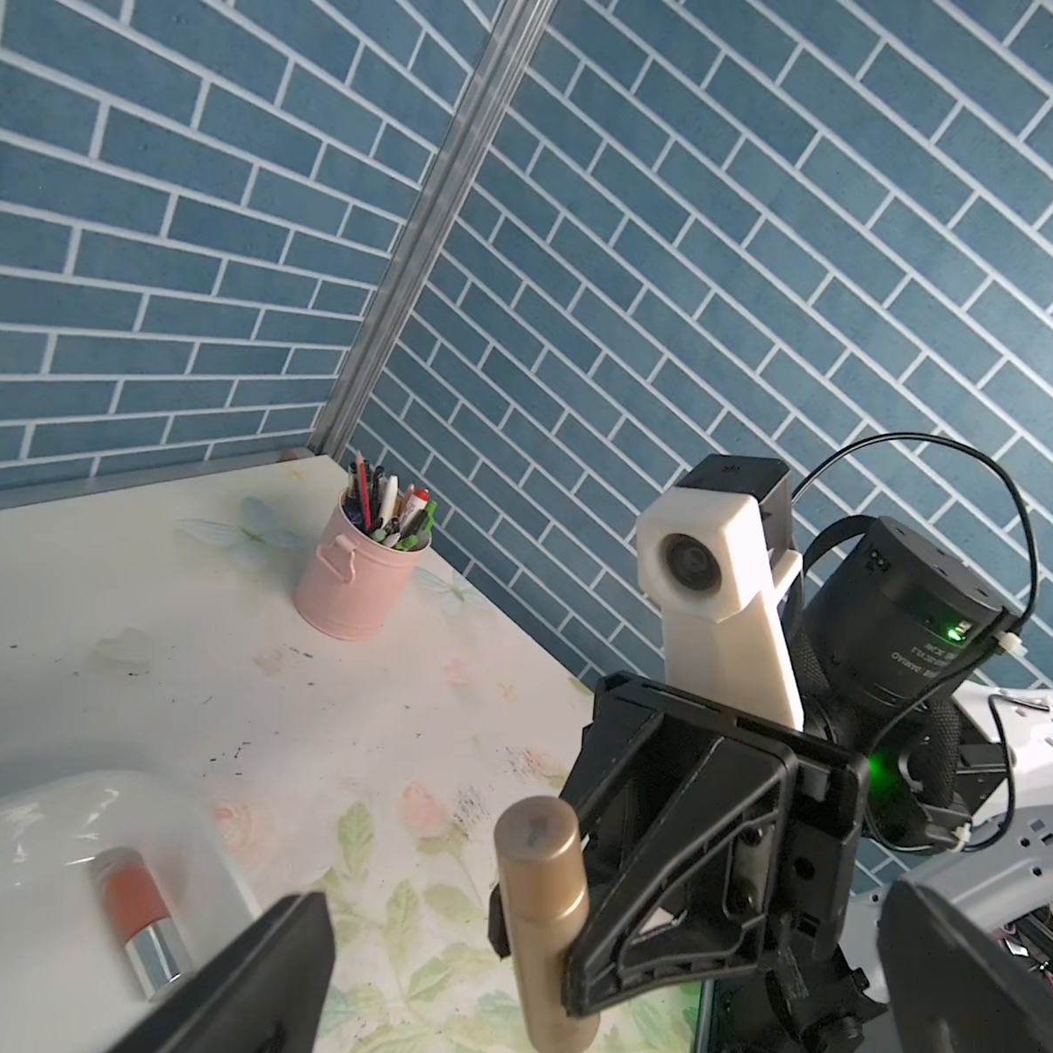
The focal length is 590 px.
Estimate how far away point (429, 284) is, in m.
0.76
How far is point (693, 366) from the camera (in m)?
0.69
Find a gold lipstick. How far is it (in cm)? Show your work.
Position in the image: (542, 912)
Endpoints: (506, 932), (585, 921)
Apparent size = √((585 - 506)² + (932 - 921)²) = 80 px
Actual size ≈ 1.8 cm
Distance = focal length × actual size / apparent size = 590 × 1.8 / 80 = 13.3 cm
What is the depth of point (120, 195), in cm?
43.3
